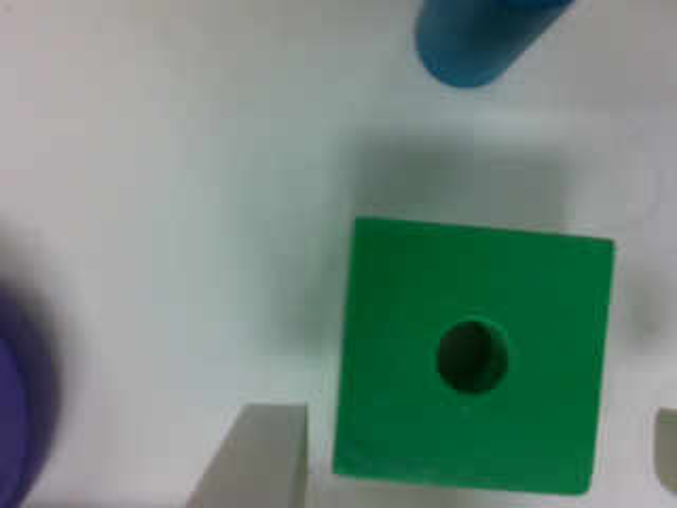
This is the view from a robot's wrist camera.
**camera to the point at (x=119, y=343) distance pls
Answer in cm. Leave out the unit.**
18

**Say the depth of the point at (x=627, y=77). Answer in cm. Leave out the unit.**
18

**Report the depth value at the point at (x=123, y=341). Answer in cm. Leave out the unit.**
18

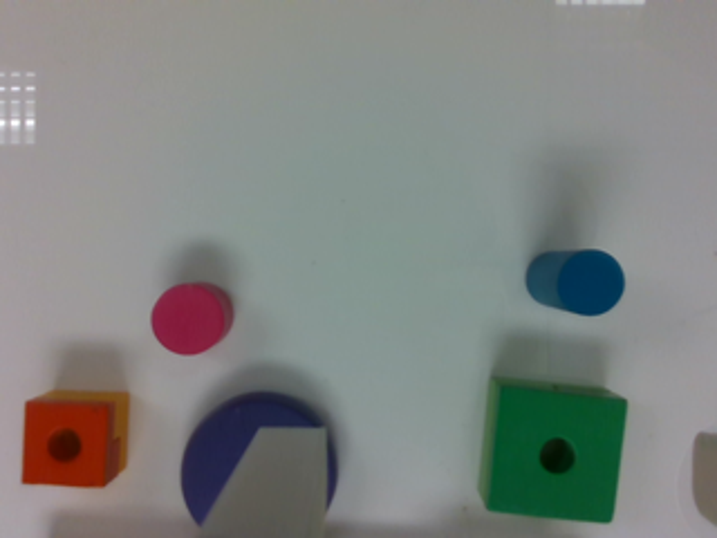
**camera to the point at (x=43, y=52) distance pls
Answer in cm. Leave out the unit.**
35

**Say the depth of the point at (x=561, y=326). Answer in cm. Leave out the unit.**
36

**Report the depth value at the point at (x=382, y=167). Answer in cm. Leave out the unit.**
35

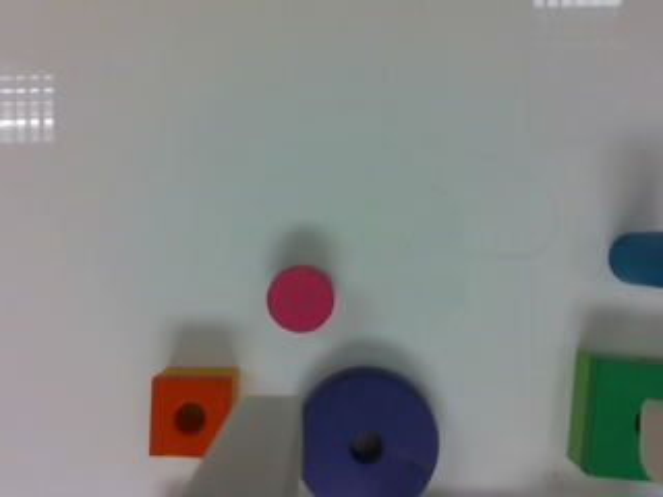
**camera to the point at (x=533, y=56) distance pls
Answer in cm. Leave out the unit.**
35

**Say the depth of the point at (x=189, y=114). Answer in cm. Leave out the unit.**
35

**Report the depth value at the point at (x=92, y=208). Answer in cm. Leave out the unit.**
35

